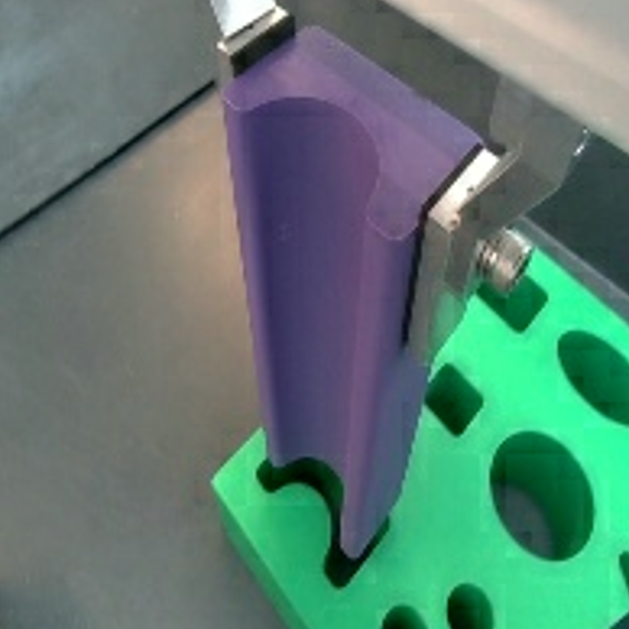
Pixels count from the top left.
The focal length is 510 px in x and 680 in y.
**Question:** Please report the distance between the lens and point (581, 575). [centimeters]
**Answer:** 23.1

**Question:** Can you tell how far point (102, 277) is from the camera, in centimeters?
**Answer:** 37.3

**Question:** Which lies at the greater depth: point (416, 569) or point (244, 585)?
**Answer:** point (244, 585)

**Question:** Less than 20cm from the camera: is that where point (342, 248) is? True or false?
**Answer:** true

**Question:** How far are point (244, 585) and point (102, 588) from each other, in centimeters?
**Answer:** 7.8

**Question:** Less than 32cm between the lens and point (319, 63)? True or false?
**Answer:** true

